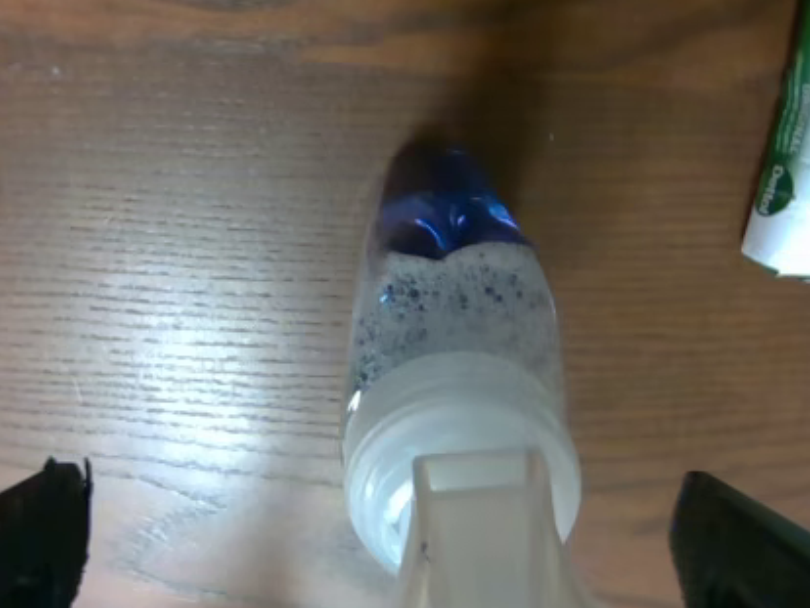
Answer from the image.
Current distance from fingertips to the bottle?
around 0.6in
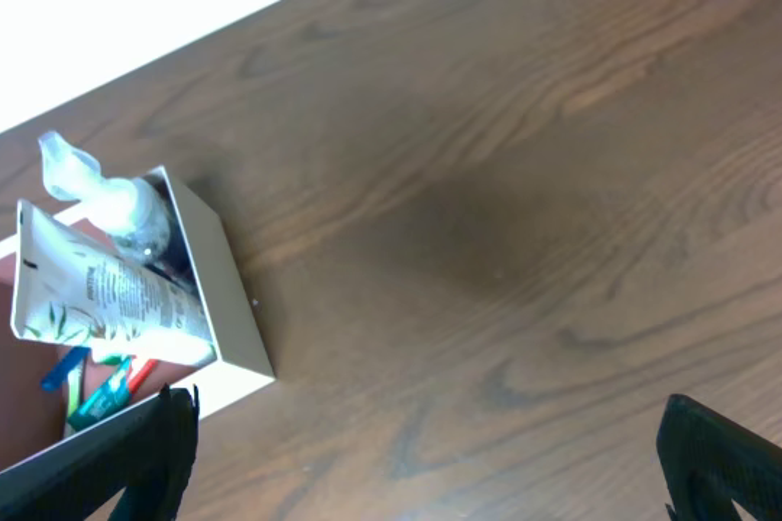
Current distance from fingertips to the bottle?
around 13.4in
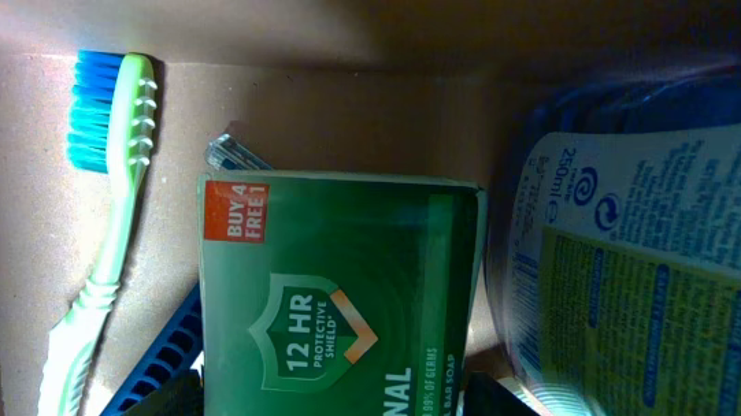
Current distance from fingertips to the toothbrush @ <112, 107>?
around 3.3in
